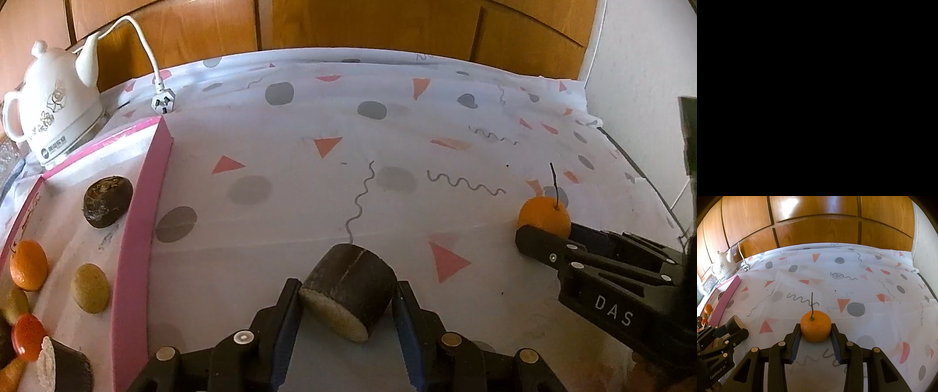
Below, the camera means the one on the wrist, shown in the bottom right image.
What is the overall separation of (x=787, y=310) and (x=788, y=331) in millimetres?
42

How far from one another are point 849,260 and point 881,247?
27.2 cm

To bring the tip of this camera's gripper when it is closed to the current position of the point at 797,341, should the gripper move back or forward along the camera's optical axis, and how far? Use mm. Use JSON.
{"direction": "back", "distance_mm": 38}

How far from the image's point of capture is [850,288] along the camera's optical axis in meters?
0.176

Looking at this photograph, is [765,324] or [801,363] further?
[765,324]

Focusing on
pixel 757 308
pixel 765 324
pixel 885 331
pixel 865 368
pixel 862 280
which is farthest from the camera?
pixel 862 280

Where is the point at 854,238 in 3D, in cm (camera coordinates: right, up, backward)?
(17.3, 28.3, -31.6)

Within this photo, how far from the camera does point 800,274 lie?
8.97 inches

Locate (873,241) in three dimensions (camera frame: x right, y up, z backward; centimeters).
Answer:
(27.3, 28.2, -30.3)

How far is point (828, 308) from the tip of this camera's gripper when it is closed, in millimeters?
38

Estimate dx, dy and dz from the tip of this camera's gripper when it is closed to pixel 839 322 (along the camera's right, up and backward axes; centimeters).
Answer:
(3.4, 0.6, -0.1)

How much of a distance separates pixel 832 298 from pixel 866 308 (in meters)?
0.064

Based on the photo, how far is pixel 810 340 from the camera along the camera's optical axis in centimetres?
10.4

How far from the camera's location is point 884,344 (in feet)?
0.307

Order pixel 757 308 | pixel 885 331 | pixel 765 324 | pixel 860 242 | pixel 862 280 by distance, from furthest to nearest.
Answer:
1. pixel 860 242
2. pixel 862 280
3. pixel 757 308
4. pixel 765 324
5. pixel 885 331

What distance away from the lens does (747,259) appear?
1.208ft

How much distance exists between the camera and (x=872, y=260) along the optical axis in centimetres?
23.1

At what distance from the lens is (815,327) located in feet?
0.320

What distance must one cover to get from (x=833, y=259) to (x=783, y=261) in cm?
15.7

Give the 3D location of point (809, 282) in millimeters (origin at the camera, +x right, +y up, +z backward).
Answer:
(-13, 42, -203)

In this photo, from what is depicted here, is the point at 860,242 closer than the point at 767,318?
No

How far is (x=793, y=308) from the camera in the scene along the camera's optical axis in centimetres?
15.6

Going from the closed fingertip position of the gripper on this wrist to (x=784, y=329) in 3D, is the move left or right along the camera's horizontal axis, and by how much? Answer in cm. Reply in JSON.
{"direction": "left", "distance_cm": 4.7}

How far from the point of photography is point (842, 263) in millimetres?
243

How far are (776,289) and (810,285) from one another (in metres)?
0.079

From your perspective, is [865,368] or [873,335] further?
[873,335]

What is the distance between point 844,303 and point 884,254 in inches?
14.39
